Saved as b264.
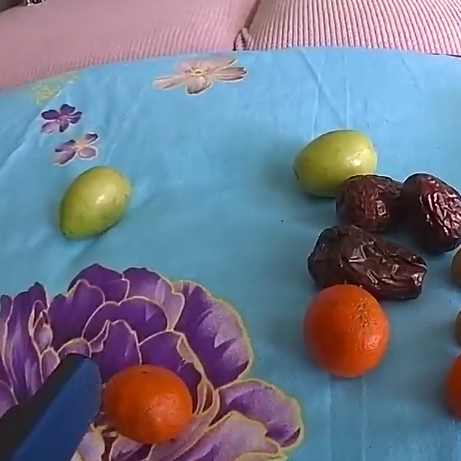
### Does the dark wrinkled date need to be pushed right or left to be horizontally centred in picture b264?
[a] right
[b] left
[b] left

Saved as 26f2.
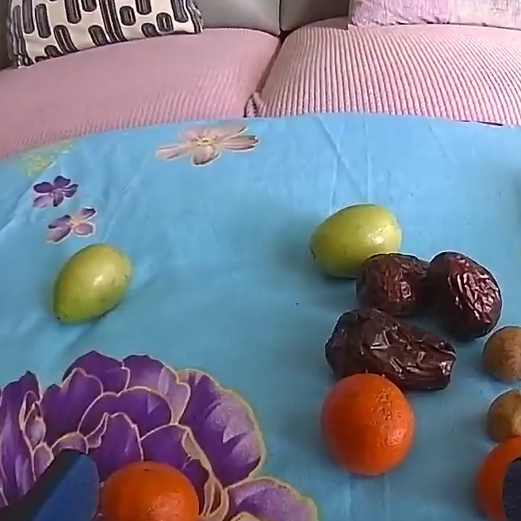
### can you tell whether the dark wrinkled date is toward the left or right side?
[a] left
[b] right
[b] right

